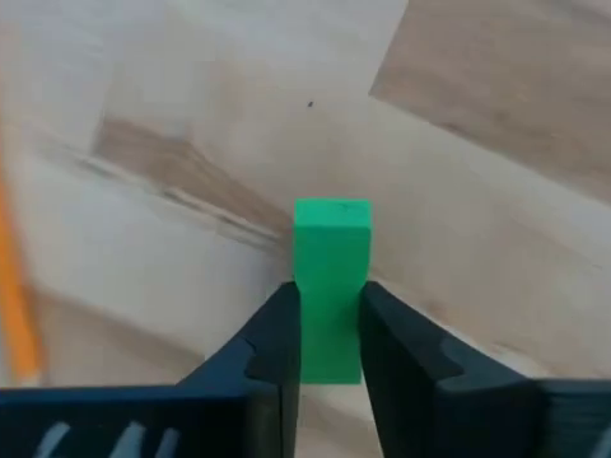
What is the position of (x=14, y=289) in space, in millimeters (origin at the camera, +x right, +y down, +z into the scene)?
(-89, 19, 123)

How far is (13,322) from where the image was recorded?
12.5cm

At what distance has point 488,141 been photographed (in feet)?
0.371

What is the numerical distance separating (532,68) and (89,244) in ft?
0.434

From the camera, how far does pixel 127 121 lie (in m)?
0.112

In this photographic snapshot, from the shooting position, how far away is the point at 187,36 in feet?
0.350

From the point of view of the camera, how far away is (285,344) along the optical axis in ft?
0.233

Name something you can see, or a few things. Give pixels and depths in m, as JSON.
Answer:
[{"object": "short green crayon", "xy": [332, 283], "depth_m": 0.101}]

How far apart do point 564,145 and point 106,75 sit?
12.5 cm

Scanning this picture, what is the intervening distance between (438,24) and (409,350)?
83 mm

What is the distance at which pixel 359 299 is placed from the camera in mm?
100

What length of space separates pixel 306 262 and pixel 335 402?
0.059 m

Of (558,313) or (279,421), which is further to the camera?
(558,313)

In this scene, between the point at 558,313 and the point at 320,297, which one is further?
the point at 558,313

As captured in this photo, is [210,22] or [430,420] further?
[210,22]

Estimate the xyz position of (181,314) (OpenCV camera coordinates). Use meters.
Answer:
(-0.038, 0.026, 0.126)

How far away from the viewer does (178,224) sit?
11.9 centimetres

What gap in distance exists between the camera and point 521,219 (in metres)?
0.118
